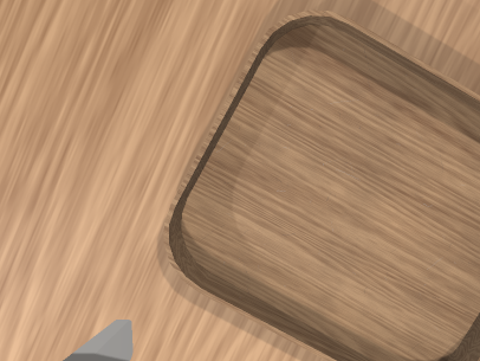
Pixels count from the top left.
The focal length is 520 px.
depth at the tray at (x=369, y=207) (mm):
378
end effector tip to point (x=414, y=210) distance (mm):
237
sideways offset of the tray at (x=369, y=207) from fingertips (mm; use signs: + is right):
39
